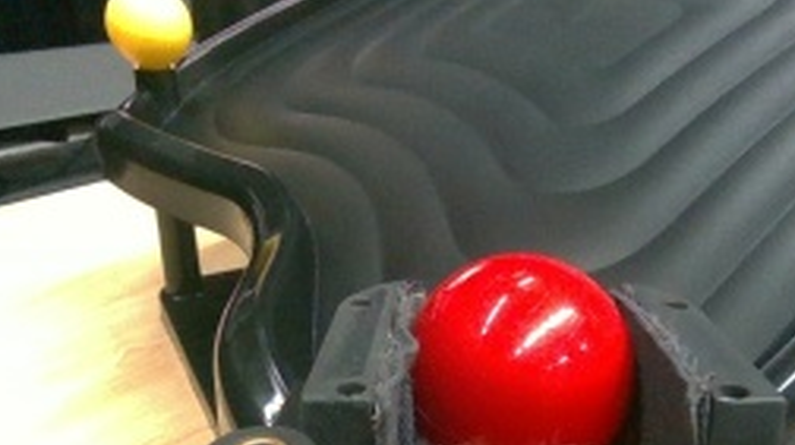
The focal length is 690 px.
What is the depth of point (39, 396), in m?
0.283
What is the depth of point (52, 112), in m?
1.561
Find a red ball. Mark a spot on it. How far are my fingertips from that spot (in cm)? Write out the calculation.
Where the fingertips would meet: at (506, 368), depth ≈ 11.4 cm
Red ball: at (525, 361), depth ≈ 8.4 cm
Forward = object depth - fingertip depth = 8.4 - 11.4 = -3.0 cm
Right of the fingertips ≈ 0.0 cm
Down from the fingertips ≈ -0.3 cm
Distance = sqrt(forward^2 + right^2 + down^2) = sqrt((-3.0)^2 + 0.0^2 + (-0.3)^2) = 3.0 cm
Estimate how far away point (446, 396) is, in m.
0.086
